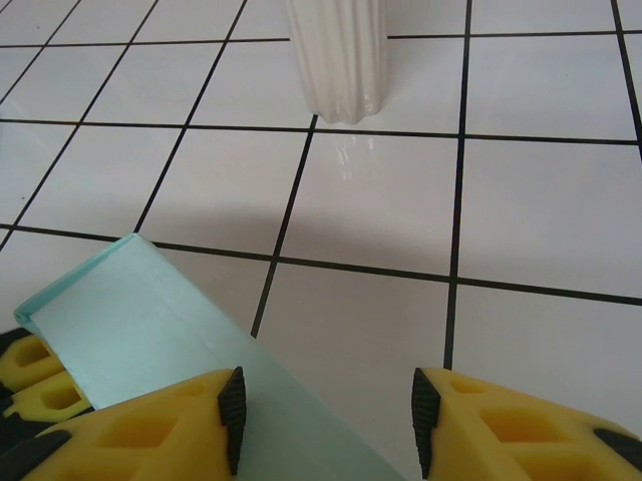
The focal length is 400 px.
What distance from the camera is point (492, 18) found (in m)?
0.300

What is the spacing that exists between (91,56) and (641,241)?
45.0 centimetres

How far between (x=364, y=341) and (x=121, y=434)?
14.5 cm

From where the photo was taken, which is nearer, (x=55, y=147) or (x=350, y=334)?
(x=350, y=334)

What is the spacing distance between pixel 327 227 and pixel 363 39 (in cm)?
10.7

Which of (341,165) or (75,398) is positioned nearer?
(75,398)

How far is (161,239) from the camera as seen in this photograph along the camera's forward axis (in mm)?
253

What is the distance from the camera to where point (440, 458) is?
0.075 m

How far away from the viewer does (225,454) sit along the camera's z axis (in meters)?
0.078

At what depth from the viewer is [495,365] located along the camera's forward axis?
0.185 metres

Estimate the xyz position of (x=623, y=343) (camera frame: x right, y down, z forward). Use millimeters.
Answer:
(139, 45, 180)

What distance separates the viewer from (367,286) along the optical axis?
214 millimetres

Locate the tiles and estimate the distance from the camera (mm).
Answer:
[542, 210], 218 mm

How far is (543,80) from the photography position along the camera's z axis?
0.262m

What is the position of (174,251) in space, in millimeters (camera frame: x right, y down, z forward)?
(-91, 4, 247)

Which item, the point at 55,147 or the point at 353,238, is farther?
the point at 55,147

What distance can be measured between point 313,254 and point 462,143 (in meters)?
0.118

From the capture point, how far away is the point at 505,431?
0.233 feet
